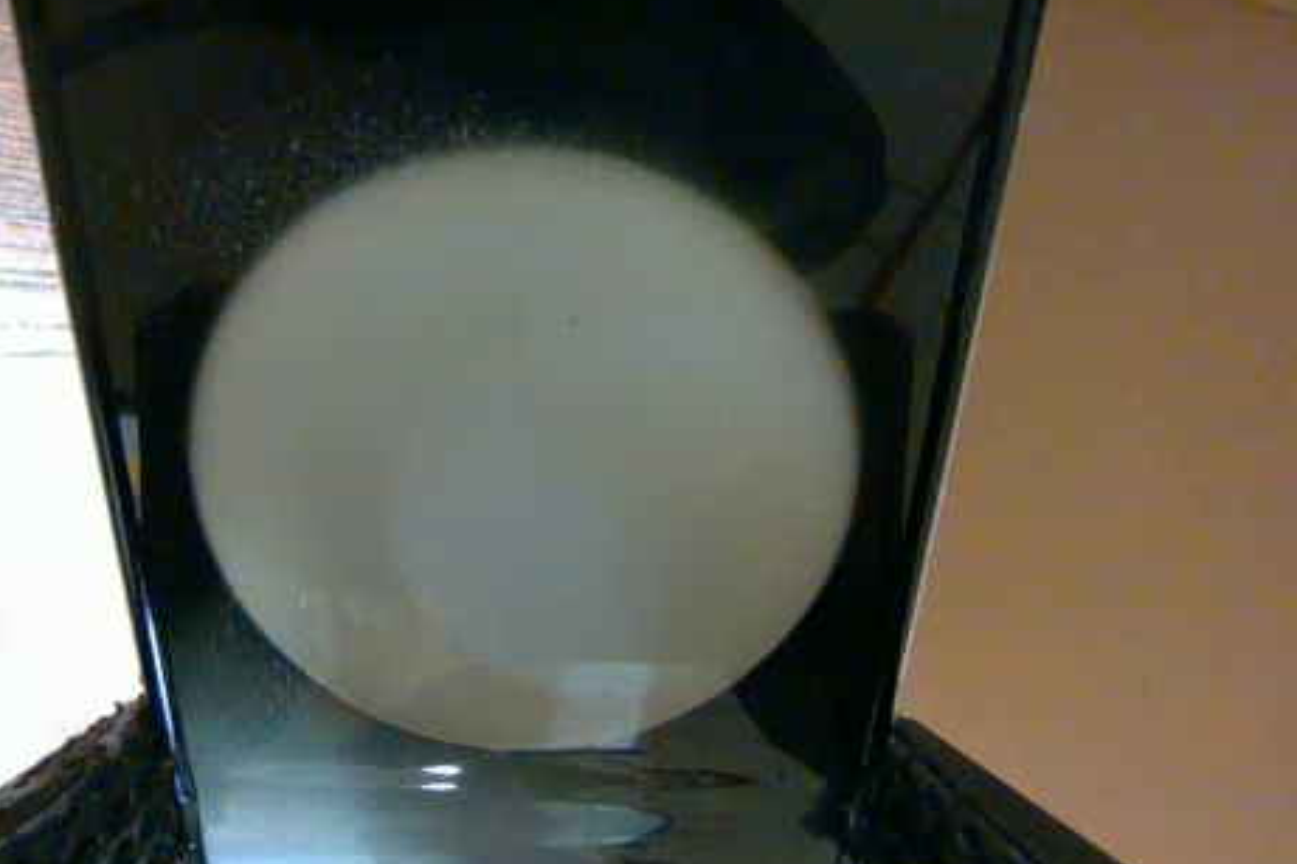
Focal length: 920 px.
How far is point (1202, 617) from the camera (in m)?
0.687
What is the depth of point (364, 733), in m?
0.090
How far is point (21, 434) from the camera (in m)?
0.261
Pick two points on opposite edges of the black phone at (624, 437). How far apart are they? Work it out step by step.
Actual size: about 7.4 cm
Edges: (97, 437), (946, 437)
Size in the image = 946 - 97 = 849 px
